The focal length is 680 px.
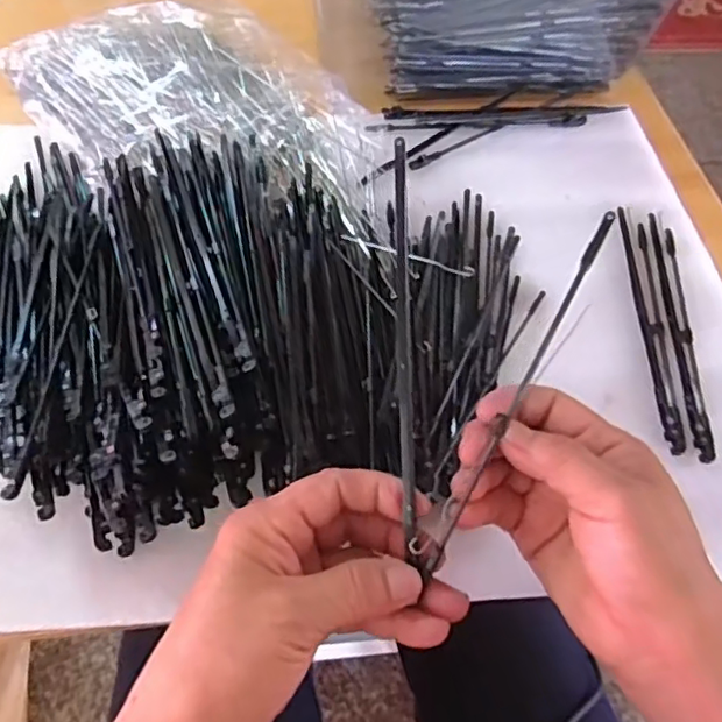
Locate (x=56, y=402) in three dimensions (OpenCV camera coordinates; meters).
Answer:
(-0.157, 0.021, 0.342)

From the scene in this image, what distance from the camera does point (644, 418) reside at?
0.415 meters

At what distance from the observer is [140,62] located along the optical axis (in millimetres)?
499

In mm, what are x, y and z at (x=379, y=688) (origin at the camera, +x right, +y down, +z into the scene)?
(21, 458, 993)

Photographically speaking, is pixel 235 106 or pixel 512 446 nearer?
pixel 512 446

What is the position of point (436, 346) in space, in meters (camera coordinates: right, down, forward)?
(0.044, -0.010, 0.418)

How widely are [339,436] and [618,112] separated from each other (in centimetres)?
38.3

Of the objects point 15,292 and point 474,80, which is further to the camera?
point 474,80

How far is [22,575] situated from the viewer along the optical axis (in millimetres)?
341

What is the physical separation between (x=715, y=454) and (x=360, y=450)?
0.203 metres

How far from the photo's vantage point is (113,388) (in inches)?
13.32

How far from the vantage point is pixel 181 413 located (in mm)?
335

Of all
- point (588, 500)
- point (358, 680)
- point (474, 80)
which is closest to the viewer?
point (588, 500)

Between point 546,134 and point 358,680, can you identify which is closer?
point 546,134

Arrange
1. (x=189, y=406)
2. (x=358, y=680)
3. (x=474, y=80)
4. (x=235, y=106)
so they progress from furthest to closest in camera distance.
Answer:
(x=358, y=680), (x=474, y=80), (x=235, y=106), (x=189, y=406)

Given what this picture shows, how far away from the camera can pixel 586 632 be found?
298 mm

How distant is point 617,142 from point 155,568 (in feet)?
1.501

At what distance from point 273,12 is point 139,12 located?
165 mm

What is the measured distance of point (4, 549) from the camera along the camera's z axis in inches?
13.52

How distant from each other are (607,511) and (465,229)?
0.820 feet

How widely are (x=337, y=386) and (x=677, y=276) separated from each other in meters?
0.251

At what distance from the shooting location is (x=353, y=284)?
422 millimetres

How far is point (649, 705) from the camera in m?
0.292
